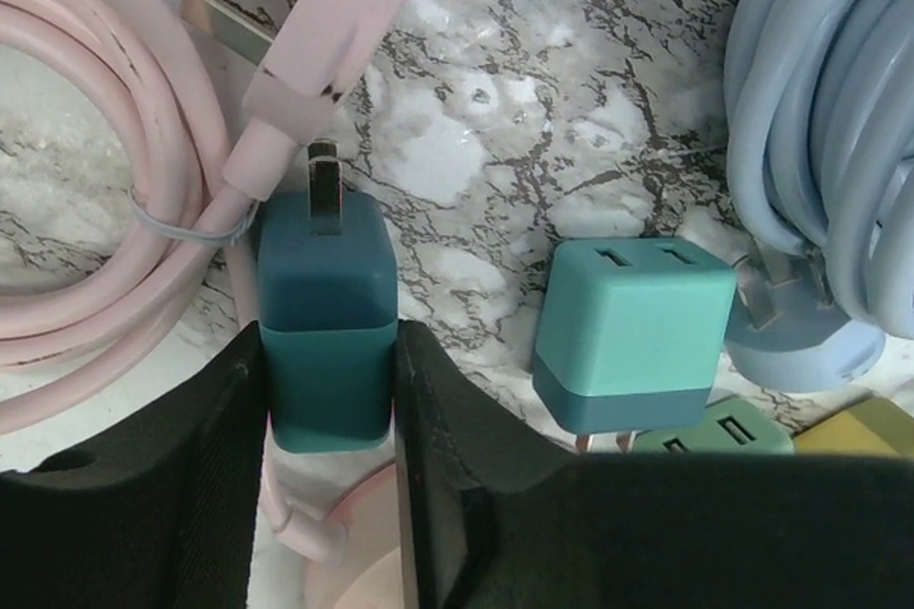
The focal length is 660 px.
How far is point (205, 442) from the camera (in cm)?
8.3
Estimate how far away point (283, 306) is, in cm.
12.3
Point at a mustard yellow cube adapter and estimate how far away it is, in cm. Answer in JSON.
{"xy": [876, 432], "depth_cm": 20.3}
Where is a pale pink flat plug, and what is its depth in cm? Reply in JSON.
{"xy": [324, 25], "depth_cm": 11.5}
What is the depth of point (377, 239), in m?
0.130
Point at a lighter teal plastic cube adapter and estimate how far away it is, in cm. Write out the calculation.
Location: (630, 327)
Endpoints: (612, 430), (650, 238)
Apparent span = √((650 - 612)² + (430 - 238)²) = 196 px
Actual span ≈ 5.0 cm
Distance = focal length · actual span / apparent span = 660 · 5.0 / 196 = 16.8 cm
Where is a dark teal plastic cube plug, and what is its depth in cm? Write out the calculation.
Location: (328, 313)
Endpoints: (324, 222), (333, 452)
Apparent span = √((333 - 324)² + (452 - 222)²) = 230 px
Actual span ≈ 4.7 cm
Distance = focal length · actual span / apparent span = 660 · 4.7 / 230 = 13.5 cm
